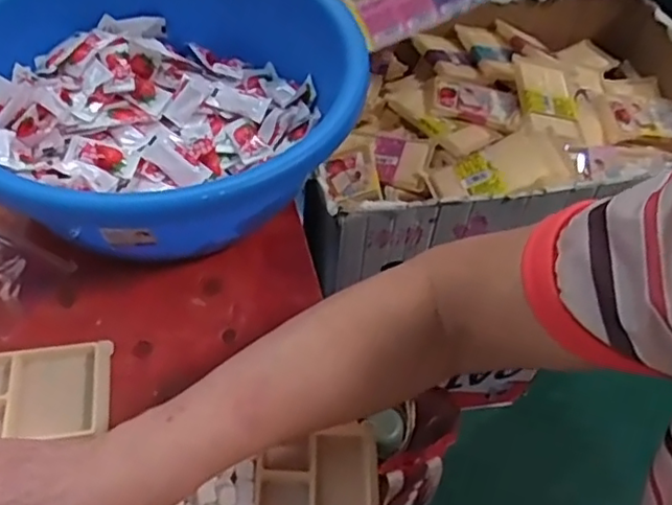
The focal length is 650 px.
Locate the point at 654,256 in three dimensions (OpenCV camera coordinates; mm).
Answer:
(125, 2, 268)

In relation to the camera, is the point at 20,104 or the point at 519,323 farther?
the point at 20,104

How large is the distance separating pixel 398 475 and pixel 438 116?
0.48 meters

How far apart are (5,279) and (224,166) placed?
0.651 feet

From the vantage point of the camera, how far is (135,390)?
1.434 ft

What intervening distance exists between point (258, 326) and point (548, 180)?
424mm

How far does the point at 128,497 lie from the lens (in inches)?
12.49

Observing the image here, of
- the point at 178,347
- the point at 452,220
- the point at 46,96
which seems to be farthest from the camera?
the point at 452,220

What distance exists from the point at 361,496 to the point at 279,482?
5.1 cm

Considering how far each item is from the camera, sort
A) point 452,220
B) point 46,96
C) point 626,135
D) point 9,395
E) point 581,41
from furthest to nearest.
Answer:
point 581,41 > point 626,135 > point 452,220 > point 46,96 > point 9,395

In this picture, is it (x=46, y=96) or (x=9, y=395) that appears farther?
(x=46, y=96)

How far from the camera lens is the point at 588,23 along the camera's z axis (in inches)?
39.38

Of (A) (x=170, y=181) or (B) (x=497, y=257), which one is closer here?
(B) (x=497, y=257)

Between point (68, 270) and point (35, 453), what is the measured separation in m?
0.18

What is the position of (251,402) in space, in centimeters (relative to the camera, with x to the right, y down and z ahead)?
(-4.5, 7.9, 34.2)

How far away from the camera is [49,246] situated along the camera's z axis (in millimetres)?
495

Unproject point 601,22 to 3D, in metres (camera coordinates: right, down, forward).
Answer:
(0.389, -0.338, 0.996)

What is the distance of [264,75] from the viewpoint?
606mm

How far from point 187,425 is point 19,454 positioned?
95mm

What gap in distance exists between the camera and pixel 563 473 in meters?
1.05

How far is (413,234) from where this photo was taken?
0.76 m

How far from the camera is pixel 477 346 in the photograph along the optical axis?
1.171ft

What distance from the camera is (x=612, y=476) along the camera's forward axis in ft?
3.41
